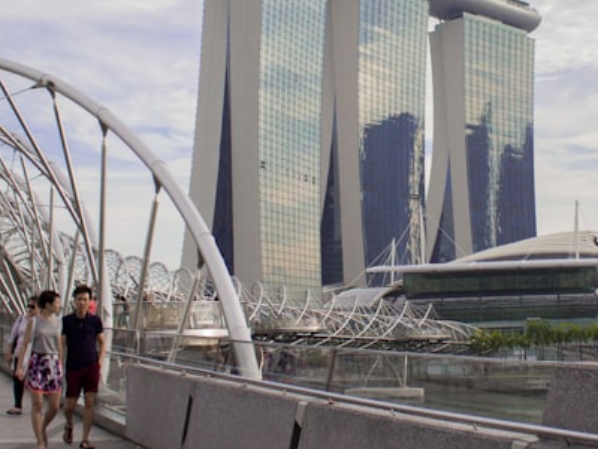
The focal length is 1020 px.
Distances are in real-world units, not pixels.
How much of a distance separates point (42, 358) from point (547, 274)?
7024cm

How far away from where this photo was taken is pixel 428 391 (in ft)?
24.1

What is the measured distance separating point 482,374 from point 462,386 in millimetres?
322

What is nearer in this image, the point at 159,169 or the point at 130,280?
the point at 159,169

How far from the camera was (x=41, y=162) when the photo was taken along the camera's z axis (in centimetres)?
2927

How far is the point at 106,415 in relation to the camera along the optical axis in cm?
1398

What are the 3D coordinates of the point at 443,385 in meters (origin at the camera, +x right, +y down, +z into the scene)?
(1.00, 1.10, 7.11)

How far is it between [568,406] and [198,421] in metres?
5.11

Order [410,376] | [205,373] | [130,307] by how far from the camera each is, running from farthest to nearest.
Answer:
[130,307]
[205,373]
[410,376]

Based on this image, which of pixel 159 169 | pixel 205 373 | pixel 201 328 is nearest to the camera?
pixel 205 373

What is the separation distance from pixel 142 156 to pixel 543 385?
56.7ft

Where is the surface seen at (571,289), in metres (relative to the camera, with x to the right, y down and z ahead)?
(21.05, 5.10, 77.81)

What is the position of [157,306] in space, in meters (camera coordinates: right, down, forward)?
(-7.33, 4.22, 56.88)

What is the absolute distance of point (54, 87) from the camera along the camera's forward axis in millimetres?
24937

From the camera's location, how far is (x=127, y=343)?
74.3 ft

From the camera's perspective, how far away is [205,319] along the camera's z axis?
179 ft

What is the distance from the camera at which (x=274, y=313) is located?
6686cm

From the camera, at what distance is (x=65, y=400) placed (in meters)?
11.9

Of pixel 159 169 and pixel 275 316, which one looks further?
pixel 275 316

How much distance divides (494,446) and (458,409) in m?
1.68

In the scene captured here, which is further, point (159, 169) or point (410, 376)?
point (159, 169)

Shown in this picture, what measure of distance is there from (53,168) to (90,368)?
18732 millimetres

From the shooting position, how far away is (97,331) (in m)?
11.8
